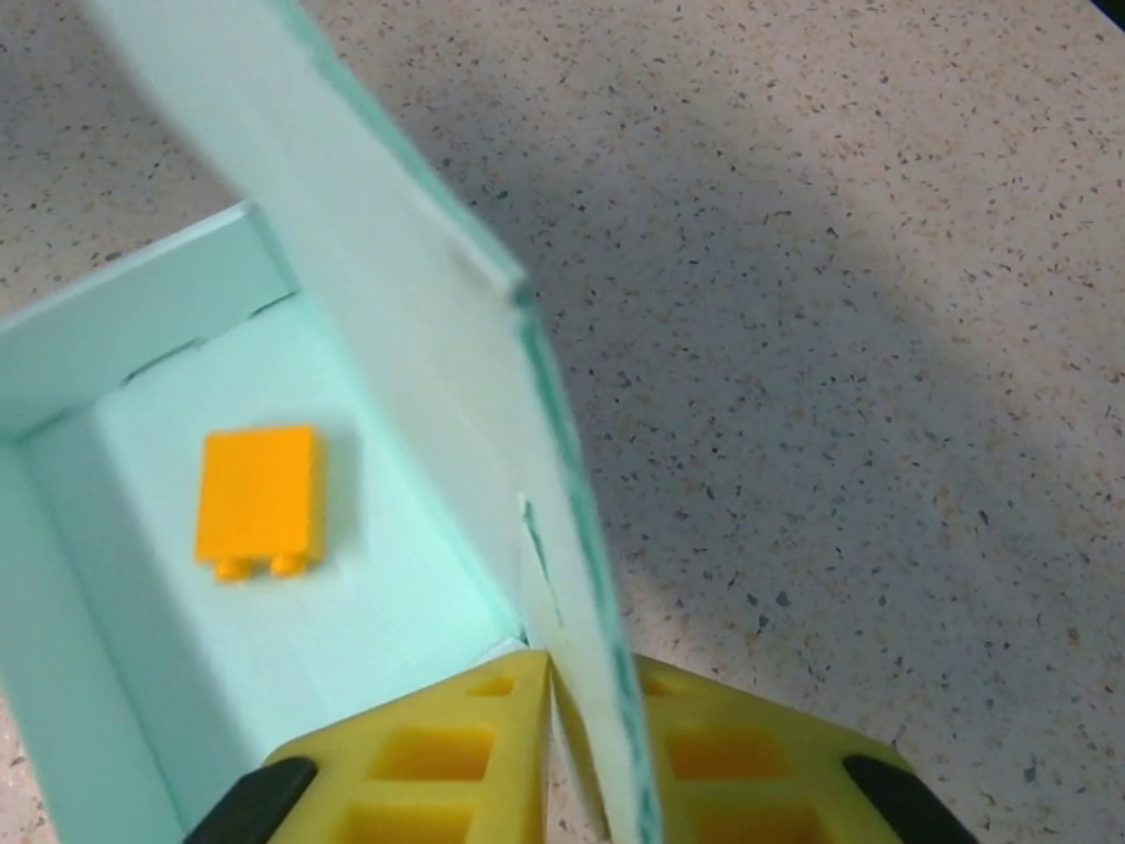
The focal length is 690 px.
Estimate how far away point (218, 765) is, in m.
0.19
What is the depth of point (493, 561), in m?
0.20
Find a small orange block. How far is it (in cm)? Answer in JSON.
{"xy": [264, 473], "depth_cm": 19.8}
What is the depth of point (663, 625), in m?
0.20
